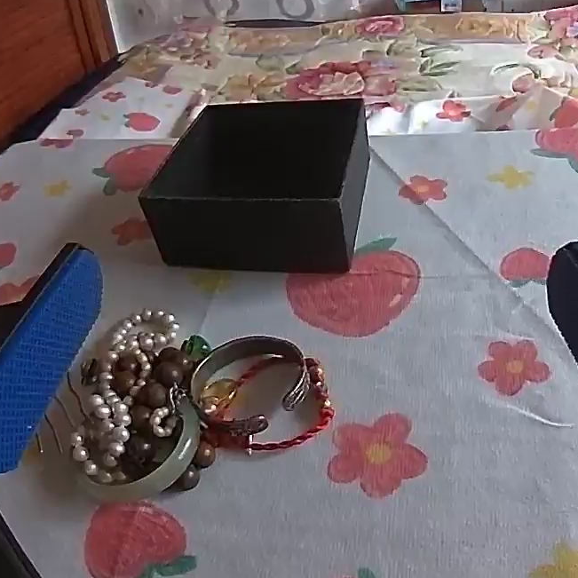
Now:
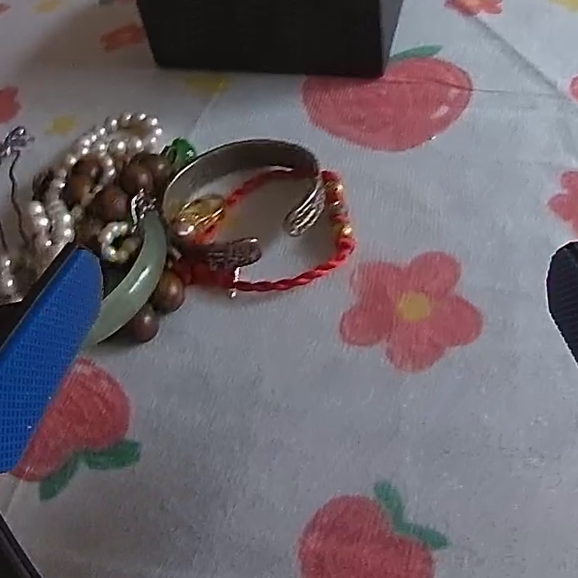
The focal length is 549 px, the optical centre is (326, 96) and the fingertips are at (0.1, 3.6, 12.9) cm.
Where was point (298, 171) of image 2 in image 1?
[288, 358]
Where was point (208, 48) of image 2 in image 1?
[208, 254]
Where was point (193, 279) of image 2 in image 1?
[219, 443]
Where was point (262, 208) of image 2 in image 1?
[264, 387]
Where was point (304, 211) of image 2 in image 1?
[295, 393]
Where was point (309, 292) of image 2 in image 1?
[303, 448]
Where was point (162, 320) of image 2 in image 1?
[201, 473]
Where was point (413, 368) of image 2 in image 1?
[380, 495]
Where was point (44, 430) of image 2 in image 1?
[123, 550]
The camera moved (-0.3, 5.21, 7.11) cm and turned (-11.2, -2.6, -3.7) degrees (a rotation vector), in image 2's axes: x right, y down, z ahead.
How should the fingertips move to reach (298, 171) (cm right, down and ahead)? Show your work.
Same point in image 1: (288, 358)
Lens distortion: too large to triangulate
Depth by eye ≈ 21.6 cm
Right of the camera = (x − centre x) × depth ÷ focal length = (298 − 326) × 21.6 ÷ 549 = -1.1 cm
Down from the camera = (y − centre y) × depth ÷ focal length = (171 − 96) × 21.6 ÷ 549 = 3.0 cm
Offset = (right, down, depth) − fingertips = (-1.1, 3.0, 21.6) − (0.1, 3.6, 12.9) = (-1.2, -0.6, 8.7) cm
If I closed now, would that point be between the fingertips? no
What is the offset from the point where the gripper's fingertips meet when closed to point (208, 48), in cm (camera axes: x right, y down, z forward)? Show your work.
Same point in image 1: (208, 254)
Lens distortion: too large to triangulate
Depth by eye ≈ 27.6 cm
Right of the camera = (x − centre x) × depth ÷ focal length = (208 − 326) × 27.6 ÷ 549 = -5.9 cm
Down from the camera = (y − centre y) × depth ÷ focal length = (48 − 96) × 27.6 ÷ 549 = -2.4 cm
Offset = (right, down, depth) − fingertips = (-5.9, -2.4, 27.6) − (0.1, 3.6, 12.9) = (-6.0, -6.0, 14.7) cm
If I closed now, would that point be between the fingertips? no
